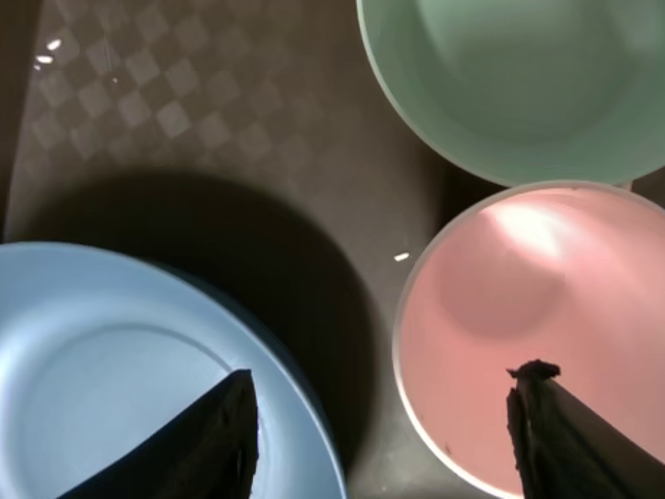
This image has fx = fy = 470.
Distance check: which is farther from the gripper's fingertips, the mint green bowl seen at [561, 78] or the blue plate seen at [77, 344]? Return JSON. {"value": "blue plate"}
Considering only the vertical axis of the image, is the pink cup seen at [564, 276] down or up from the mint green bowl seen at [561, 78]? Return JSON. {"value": "down"}
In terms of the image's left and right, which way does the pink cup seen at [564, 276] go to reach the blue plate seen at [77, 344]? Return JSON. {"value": "left"}
